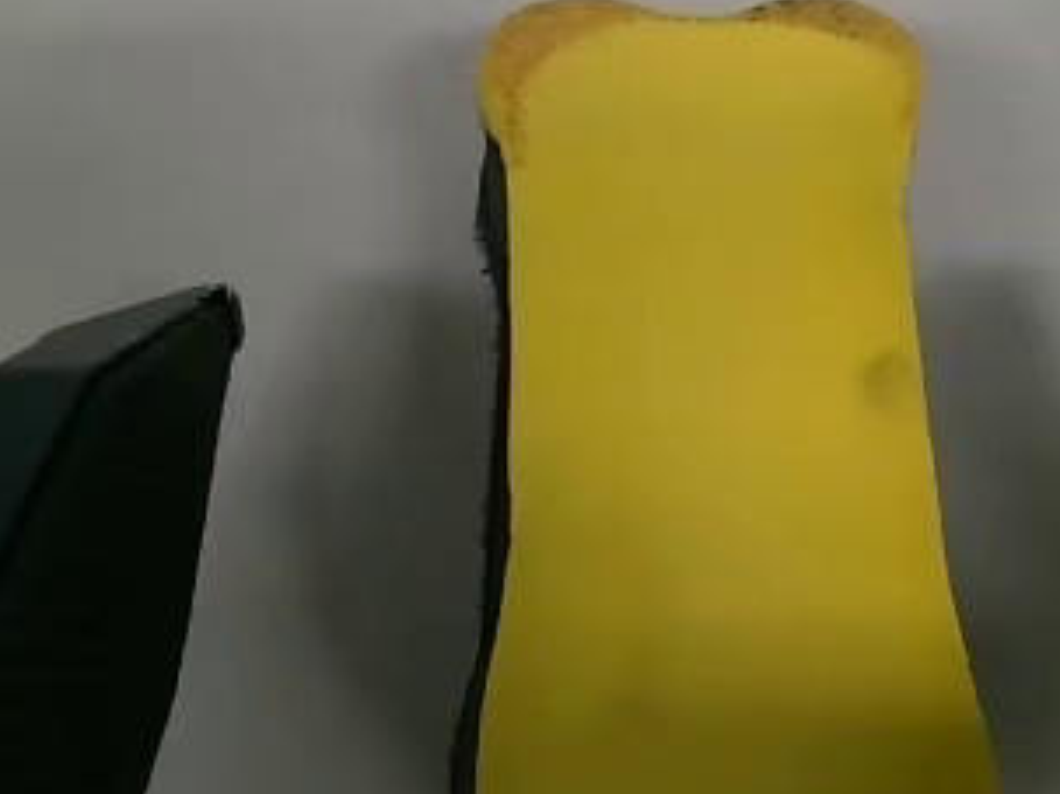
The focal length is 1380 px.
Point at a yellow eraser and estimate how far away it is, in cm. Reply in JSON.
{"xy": [722, 694], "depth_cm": 9.1}
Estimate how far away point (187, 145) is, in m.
0.128
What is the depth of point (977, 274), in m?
0.123
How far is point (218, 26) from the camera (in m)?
0.134
